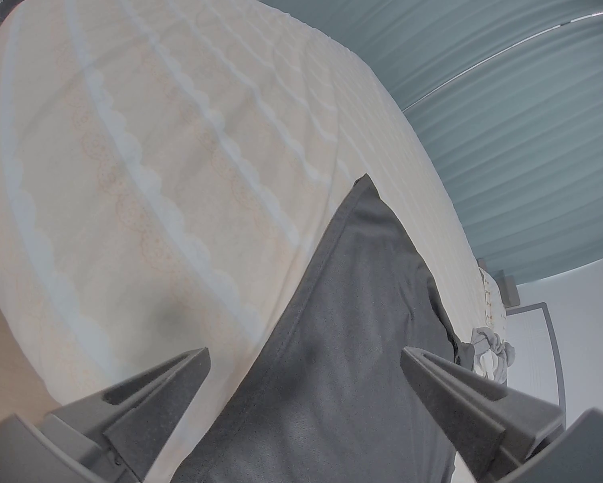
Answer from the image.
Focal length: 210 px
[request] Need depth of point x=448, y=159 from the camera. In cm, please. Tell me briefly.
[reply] Roughly 122.9 centimeters.
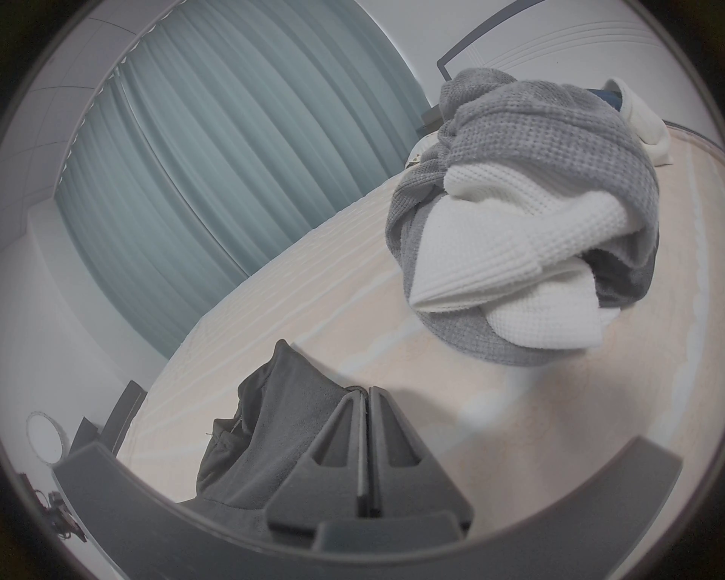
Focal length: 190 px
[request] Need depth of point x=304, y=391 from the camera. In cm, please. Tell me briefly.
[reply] Roughly 12.3 centimeters.
